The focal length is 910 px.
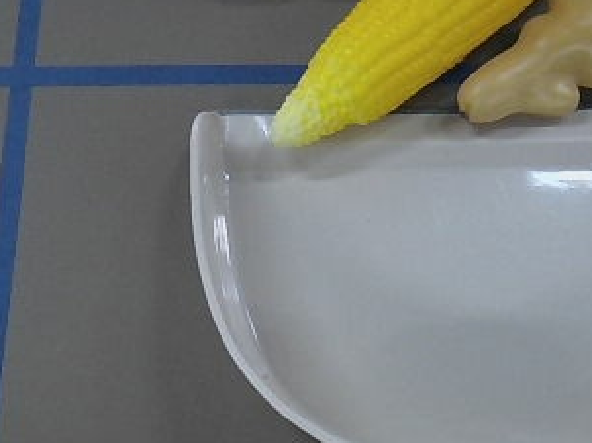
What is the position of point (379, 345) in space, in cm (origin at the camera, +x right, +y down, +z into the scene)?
(3.2, 4.8, 35.3)

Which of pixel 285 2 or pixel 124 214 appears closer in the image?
pixel 124 214

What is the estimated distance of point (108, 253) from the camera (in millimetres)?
368

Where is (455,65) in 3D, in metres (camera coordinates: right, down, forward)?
(0.068, -0.066, 0.402)

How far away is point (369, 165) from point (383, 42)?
0.05m

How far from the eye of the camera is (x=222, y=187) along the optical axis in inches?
14.79

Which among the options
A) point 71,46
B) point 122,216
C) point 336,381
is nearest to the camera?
point 336,381

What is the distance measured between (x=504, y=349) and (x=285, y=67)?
0.15 m

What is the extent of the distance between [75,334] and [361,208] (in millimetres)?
126

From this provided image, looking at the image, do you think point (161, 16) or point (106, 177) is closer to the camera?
point (106, 177)

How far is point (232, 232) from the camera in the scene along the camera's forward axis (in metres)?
0.37

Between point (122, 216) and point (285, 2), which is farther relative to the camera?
point (285, 2)

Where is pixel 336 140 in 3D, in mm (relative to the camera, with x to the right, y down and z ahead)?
(16, -33, 382)

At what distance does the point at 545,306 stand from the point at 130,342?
0.534ft

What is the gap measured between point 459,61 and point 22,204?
0.619 feet

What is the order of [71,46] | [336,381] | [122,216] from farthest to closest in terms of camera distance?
[71,46] > [122,216] > [336,381]

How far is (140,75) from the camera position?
1.316ft

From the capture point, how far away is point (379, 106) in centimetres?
36.5

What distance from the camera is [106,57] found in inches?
15.93

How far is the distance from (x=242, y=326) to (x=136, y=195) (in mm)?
73

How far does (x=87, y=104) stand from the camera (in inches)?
15.58

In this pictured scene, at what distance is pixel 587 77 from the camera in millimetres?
377

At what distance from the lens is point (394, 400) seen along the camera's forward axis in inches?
13.55
